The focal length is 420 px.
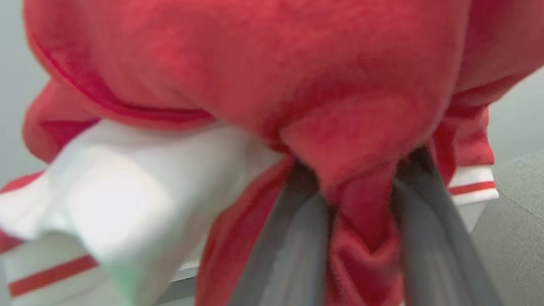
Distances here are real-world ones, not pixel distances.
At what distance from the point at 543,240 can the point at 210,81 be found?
0.541 m

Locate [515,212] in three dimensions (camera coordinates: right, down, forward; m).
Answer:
(0.321, 0.082, 0.519)

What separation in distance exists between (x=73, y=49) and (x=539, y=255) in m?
0.548

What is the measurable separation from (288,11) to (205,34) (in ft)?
0.045

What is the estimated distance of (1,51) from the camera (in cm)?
60.5

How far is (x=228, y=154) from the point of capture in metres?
0.089

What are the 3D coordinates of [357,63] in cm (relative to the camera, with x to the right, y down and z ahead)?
(1.3, -1.4, 6.4)

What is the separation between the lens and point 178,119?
0.086m

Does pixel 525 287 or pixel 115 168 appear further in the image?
pixel 525 287

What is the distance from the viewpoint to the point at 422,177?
7.9 cm

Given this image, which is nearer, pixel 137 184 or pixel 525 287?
pixel 137 184

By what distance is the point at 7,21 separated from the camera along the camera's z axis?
58.9 centimetres

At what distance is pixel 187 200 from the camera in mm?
84

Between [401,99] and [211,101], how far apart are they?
0.106 ft

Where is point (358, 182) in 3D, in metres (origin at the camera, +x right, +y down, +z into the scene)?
(0.015, 0.005, 0.074)

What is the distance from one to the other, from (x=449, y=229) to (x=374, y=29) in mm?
36

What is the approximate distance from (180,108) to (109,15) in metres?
0.021

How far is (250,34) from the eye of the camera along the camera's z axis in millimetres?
65

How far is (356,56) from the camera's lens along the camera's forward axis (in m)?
0.064

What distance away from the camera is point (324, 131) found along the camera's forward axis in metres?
0.072
